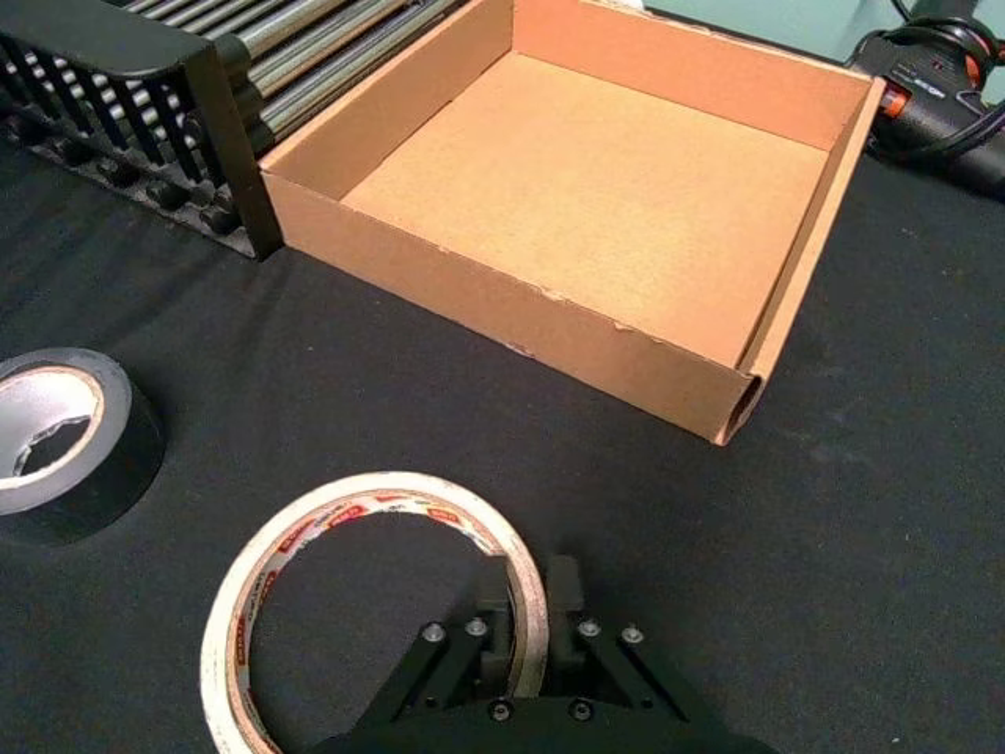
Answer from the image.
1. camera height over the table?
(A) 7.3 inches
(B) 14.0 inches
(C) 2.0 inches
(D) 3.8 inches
(A)
